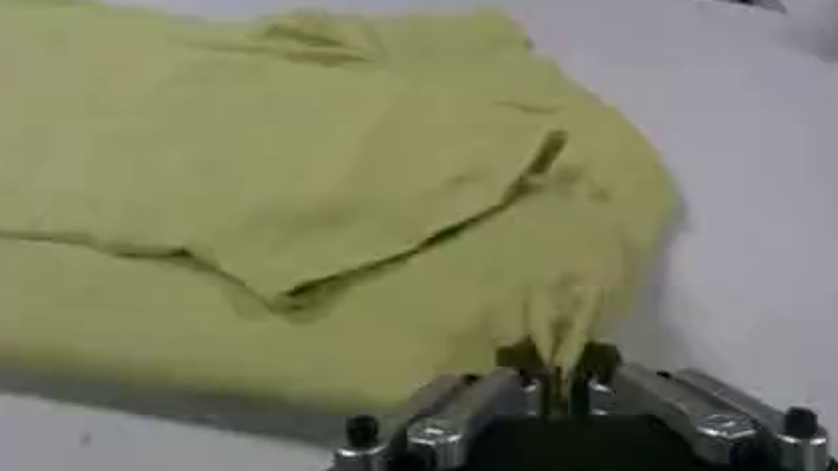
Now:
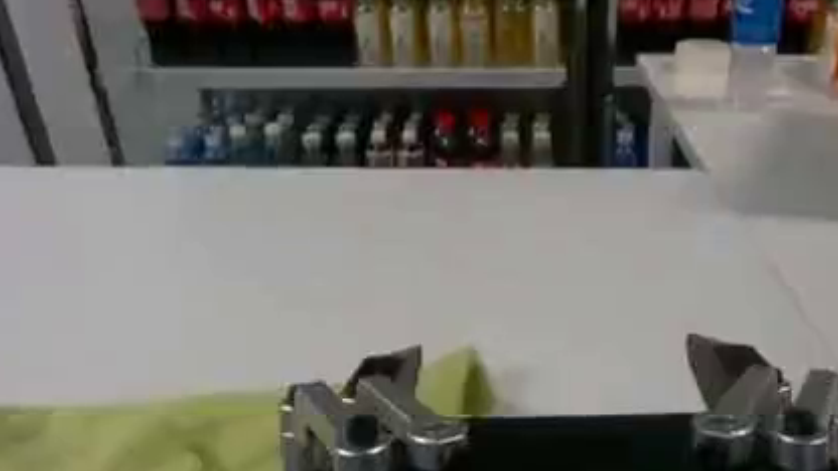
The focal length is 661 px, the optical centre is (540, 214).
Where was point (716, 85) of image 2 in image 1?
out of view
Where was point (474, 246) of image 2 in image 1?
[538, 34]
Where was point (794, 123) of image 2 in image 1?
out of view
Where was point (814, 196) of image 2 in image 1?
out of view
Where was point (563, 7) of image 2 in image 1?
out of view
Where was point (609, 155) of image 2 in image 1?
hidden
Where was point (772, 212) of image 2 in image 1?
out of view
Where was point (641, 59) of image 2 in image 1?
out of view
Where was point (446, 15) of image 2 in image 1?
out of view
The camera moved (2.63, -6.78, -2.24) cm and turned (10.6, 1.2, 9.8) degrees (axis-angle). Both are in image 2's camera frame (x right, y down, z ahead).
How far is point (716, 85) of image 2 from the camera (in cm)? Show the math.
Same point in image 1: out of view, so can't triangulate
Depth ~ 103.9 cm
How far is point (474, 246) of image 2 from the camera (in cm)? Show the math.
Same point in image 1: (538, 34)
Lens distortion: small
With the camera's turn undone = (538, 34) rotated by (-10.6, -1.2, -9.8) degrees = (505, 164)
Shift in y = 164 - 246 = -82 px
Pixels from centre = 164 - 214 = -50 px
Depth = (focal length * move down - pixels from centre * move ahead) / shift = (661 * (-6.78) - (-50) * (-2.24)) / (-82) = (-4481.58 - 112) / (-82) = -4593.58 / (-82) = 56.0 cm
